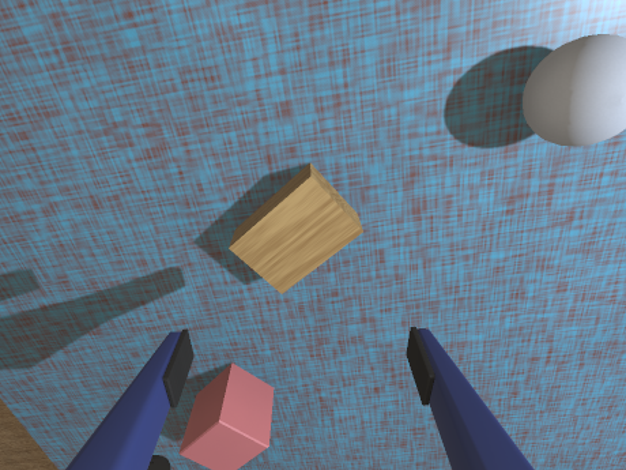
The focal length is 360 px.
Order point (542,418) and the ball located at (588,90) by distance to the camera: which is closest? I'd say the ball located at (588,90).
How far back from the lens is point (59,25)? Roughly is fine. Close to 152 millimeters.
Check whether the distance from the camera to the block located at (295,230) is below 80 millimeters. no
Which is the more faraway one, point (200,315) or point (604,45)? Point (200,315) is farther.
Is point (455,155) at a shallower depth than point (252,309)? yes
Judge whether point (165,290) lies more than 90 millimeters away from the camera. yes
